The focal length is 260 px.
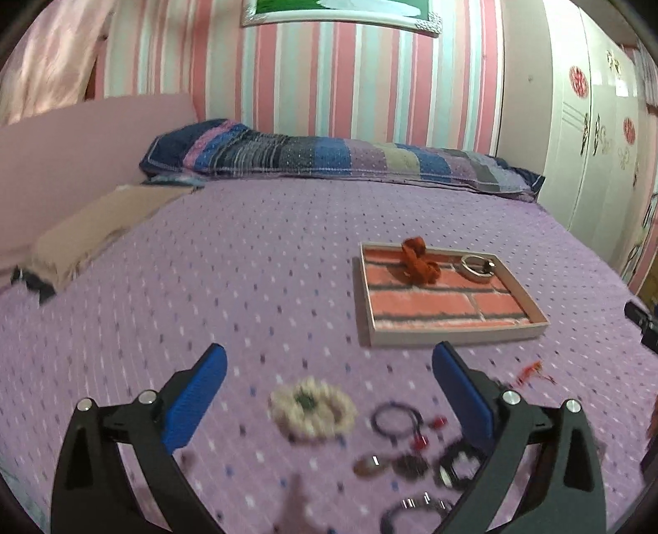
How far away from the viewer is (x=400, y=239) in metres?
0.60

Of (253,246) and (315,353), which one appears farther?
(253,246)

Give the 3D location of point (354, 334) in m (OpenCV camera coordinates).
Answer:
(0.035, 0.094, 0.352)

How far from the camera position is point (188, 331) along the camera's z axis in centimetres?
32.8

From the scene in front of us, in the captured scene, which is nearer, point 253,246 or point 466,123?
point 253,246

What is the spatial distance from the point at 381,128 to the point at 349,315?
1.56 meters

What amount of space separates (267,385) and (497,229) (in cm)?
81.8

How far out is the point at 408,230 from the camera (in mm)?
652

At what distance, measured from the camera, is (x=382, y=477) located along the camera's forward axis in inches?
7.14

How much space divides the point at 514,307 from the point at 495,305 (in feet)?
0.16

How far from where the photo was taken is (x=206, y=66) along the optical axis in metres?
1.28

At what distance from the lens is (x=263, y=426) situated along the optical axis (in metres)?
0.22

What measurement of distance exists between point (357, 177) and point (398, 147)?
0.45m

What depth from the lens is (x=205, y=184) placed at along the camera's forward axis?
1.02 m

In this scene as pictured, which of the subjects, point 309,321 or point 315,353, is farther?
point 309,321

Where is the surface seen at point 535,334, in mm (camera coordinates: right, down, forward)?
(353, 114, 324)

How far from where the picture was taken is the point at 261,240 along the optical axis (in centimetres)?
57.9
